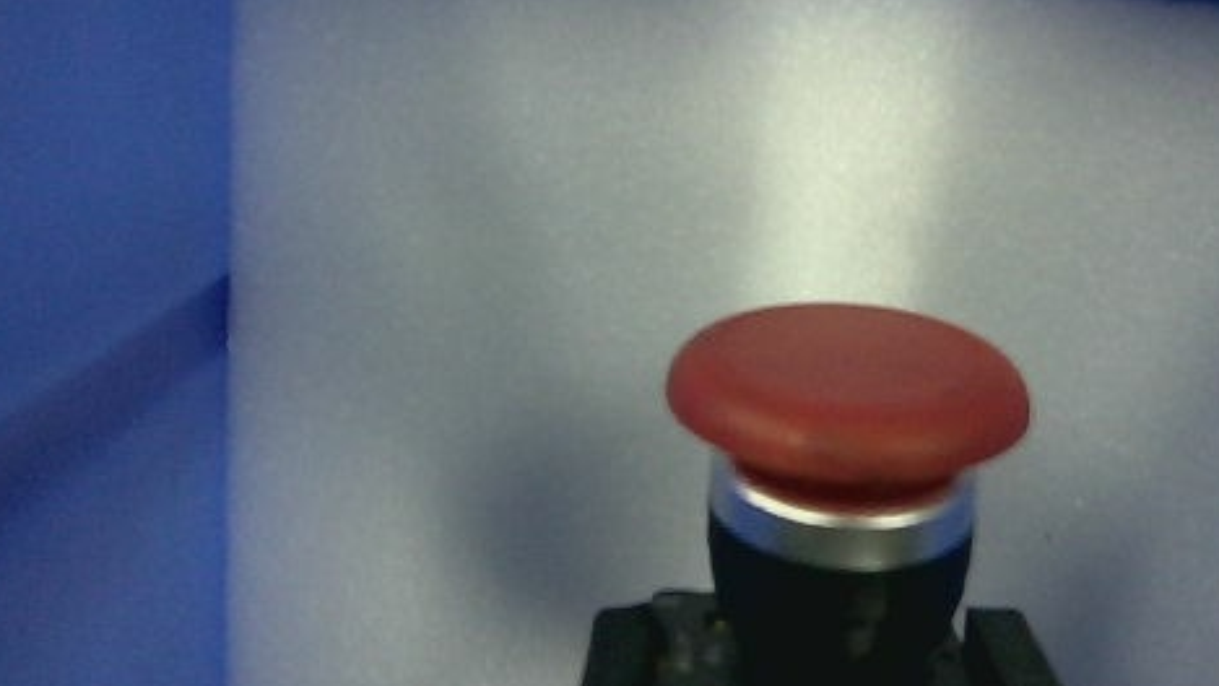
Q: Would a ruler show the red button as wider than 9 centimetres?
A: No.
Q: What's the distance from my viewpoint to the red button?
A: 12.9 centimetres.
